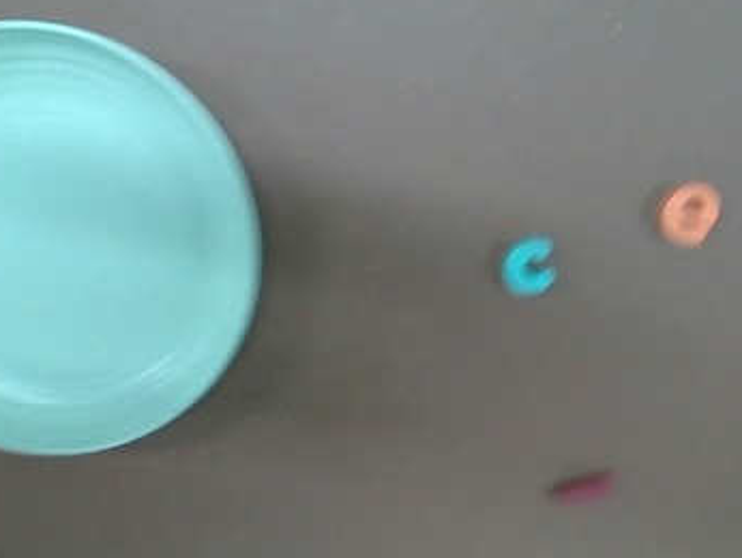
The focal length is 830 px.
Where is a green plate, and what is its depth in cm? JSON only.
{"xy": [37, 239], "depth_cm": 38.8}
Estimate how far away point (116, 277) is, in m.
0.39
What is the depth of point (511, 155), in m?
0.38
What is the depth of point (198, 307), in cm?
39.0
